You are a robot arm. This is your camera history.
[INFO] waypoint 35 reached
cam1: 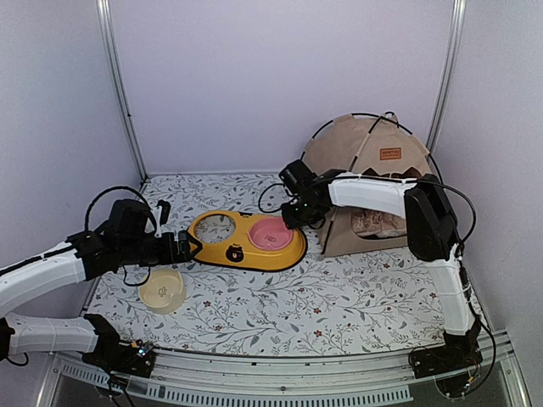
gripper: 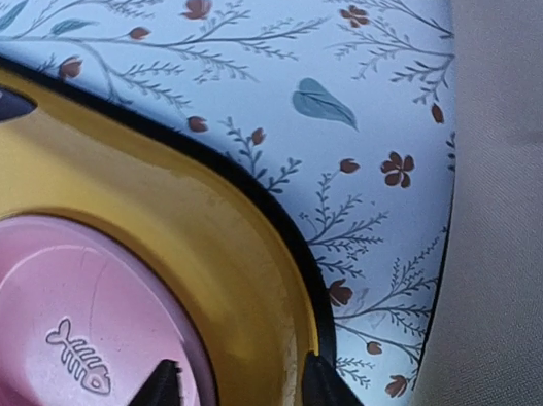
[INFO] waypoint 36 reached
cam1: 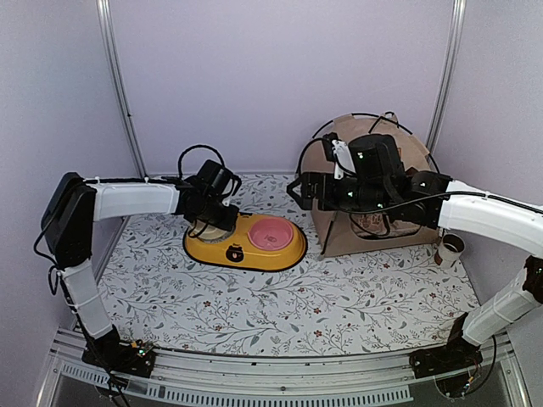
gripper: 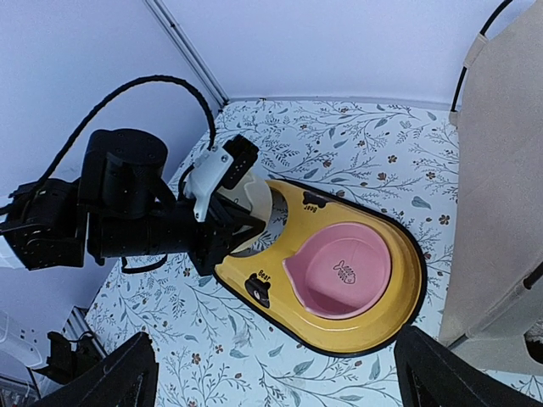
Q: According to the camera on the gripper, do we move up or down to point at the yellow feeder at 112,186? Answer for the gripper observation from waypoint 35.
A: up
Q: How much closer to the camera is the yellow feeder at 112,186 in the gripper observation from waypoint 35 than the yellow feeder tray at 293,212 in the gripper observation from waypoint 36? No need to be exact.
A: 31 cm
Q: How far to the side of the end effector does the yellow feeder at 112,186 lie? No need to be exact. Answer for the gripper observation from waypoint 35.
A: 4 cm left
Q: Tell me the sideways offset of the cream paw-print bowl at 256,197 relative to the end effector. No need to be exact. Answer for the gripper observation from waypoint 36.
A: 2 cm left
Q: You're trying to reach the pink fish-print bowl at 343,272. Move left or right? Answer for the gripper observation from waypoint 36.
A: right
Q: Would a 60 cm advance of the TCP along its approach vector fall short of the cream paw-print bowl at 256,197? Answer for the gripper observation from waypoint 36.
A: no
